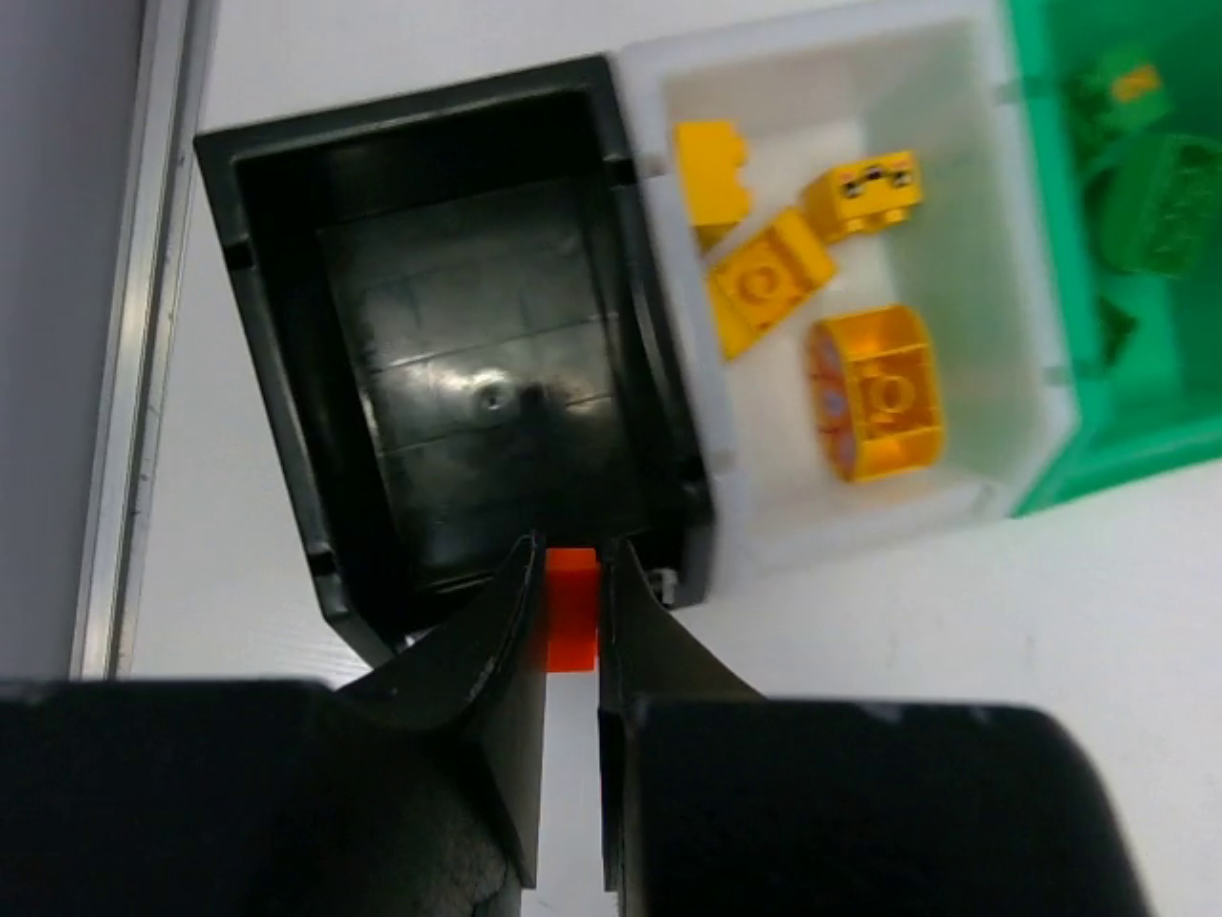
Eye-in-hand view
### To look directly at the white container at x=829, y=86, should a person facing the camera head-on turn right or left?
left

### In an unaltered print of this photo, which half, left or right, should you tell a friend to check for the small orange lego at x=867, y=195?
right

